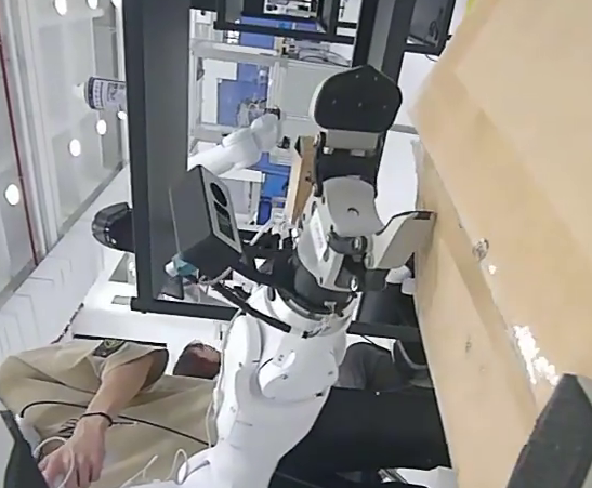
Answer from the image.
Prompt: What's the range from the camera to the surface at <240, 391>?
A) 11.5 centimetres B) 24.3 centimetres C) 51.6 centimetres
Response: C

Prompt: Which of the surface at <139, 22> or the surface at <389, 100> is the shorter distance from the camera?
A) the surface at <139, 22> B) the surface at <389, 100>
Response: B

Prompt: Determine the distance from the surface at <139, 22> to the surface at <558, 439>.
A) 74.5 centimetres B) 146.1 centimetres
Response: A

